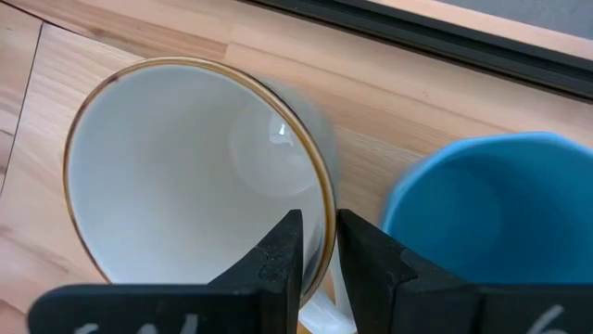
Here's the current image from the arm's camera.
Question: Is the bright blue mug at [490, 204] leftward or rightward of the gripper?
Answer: Right

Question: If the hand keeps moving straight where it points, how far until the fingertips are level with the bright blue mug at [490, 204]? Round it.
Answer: Approx. 6 centimeters

